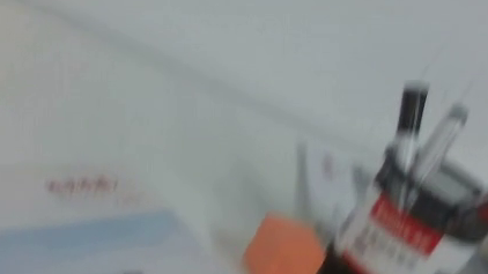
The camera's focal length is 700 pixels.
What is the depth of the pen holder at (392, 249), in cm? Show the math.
Physical size ≈ 8.2 cm
Opposite edges: (356, 208), (456, 272)
Apparent size = √((456 - 356)² + (272 - 208)²) = 119 px
Distance from the camera = focal length · physical size / apparent size = 700 · 8.2 / 119 = 48.2 cm
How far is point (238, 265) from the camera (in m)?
0.502
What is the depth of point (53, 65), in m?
0.691
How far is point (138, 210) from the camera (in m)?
0.510
